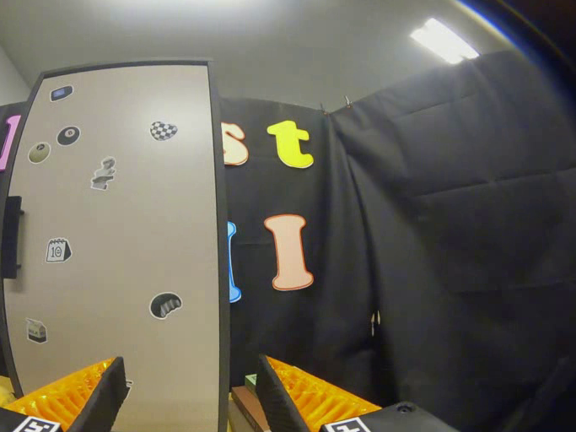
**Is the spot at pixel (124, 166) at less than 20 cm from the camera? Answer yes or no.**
No

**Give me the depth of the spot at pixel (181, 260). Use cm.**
About 35.3 cm

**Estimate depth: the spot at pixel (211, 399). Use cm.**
About 32.1 cm

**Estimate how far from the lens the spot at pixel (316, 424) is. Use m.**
About 0.072 m

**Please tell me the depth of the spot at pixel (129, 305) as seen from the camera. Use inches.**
About 12.2 in

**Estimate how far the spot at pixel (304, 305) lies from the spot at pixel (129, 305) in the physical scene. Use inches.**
About 30.2 in

